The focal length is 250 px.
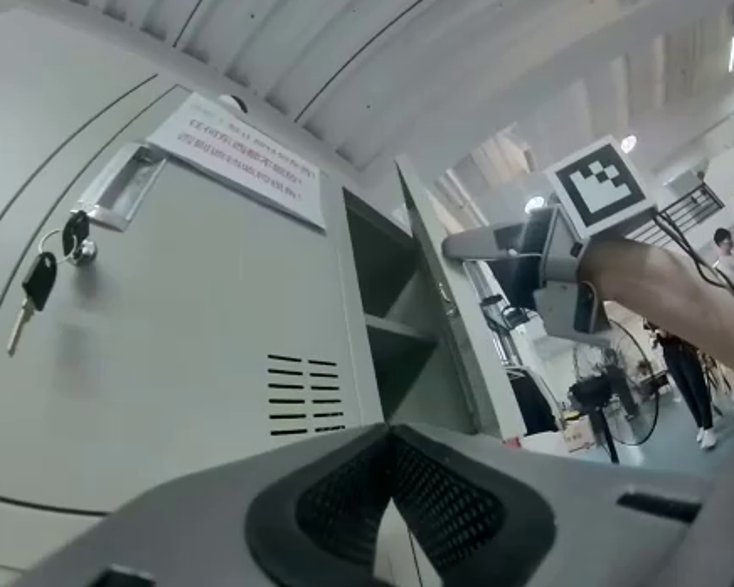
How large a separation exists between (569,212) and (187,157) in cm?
33.2

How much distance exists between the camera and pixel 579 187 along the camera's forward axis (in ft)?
0.474

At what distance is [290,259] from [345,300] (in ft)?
0.248

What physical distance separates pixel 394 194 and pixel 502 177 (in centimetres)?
403.7

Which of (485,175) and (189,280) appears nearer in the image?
(189,280)

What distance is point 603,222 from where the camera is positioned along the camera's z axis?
134 millimetres

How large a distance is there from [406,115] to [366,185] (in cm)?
47.1

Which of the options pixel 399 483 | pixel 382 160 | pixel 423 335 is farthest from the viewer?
pixel 382 160

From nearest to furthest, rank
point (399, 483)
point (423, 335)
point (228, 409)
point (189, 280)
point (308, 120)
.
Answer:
point (399, 483) < point (228, 409) < point (189, 280) < point (423, 335) < point (308, 120)

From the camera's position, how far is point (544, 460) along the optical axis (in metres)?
0.061

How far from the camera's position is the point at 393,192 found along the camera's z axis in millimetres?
1436

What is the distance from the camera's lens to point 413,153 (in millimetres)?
1249

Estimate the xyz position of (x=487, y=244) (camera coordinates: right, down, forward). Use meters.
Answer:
(0.111, -0.046, 0.219)

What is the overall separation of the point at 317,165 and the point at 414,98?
47.68 inches

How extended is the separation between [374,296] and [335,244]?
0.391 metres

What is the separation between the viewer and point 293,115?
1.188m

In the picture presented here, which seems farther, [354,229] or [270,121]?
[270,121]

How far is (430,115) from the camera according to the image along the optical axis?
1.225m

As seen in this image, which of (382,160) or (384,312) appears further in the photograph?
(382,160)

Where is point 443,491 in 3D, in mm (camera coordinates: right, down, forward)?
(24, 66, 68)

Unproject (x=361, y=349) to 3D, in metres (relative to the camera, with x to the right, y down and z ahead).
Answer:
(-0.007, 0.059, 0.264)

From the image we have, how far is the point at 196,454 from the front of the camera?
0.117 m

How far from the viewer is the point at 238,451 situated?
0.442 feet
